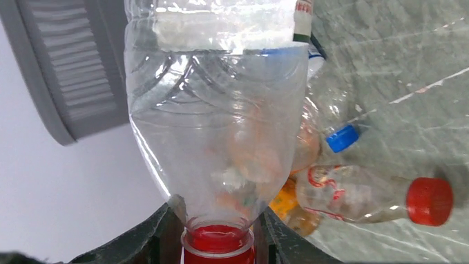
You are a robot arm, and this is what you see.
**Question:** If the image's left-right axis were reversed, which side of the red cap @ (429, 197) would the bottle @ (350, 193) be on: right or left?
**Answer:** Right

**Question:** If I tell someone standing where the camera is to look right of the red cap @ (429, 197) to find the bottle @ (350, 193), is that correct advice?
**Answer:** No

